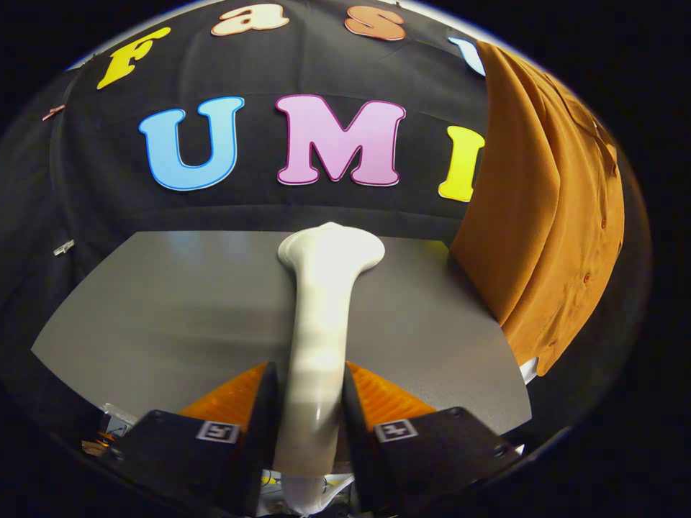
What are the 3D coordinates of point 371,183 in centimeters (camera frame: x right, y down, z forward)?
(8.4, -25.6, 67.0)

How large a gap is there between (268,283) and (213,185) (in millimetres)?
509

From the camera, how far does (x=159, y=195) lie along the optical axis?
1.695ft

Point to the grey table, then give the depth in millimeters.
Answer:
(167, 309), 184 millimeters

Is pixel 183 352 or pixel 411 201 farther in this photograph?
pixel 411 201

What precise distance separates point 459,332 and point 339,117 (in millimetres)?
629

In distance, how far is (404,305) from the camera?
0.231 meters

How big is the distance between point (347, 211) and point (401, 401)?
65.3 centimetres

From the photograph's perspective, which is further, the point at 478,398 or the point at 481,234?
the point at 481,234

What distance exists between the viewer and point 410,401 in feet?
0.293

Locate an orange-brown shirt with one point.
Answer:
(545,208)

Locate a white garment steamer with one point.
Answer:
[322, 324]

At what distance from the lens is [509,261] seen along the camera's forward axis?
0.651ft

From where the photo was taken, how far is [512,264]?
195 millimetres

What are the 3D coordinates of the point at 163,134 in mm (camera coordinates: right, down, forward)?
(-479, -415, 412)

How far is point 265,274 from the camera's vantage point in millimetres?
252

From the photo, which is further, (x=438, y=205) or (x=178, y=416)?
(x=438, y=205)

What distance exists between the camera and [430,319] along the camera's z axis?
8.54 inches

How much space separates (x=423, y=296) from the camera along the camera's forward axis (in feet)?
0.803

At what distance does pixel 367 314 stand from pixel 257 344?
10.5 cm
